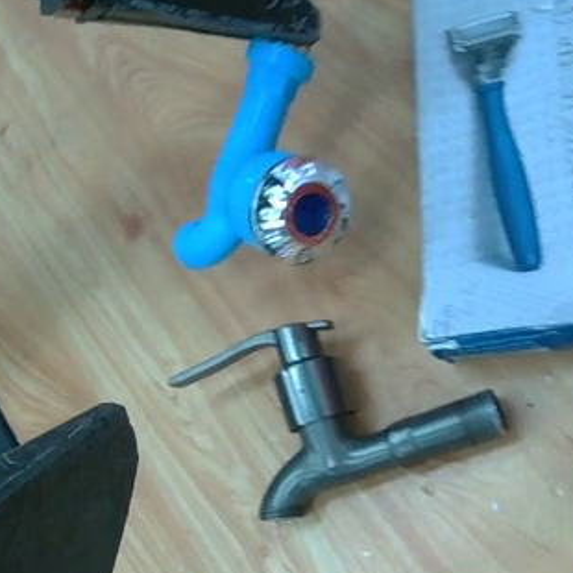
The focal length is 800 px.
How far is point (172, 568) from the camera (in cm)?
12.2
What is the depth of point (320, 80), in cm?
39.9
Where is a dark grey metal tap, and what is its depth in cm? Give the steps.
Pixel: (342, 455)
Opposite edges: (307, 324), (367, 475)
Apparent size = sqrt((367 - 307)**2 + (475 - 324)**2) = 162 px
Physical size ~ 6.7 cm
Distance = focal length * physical size / apparent size = 800 * 6.7 / 162 = 33.1 cm
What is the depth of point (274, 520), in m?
0.34
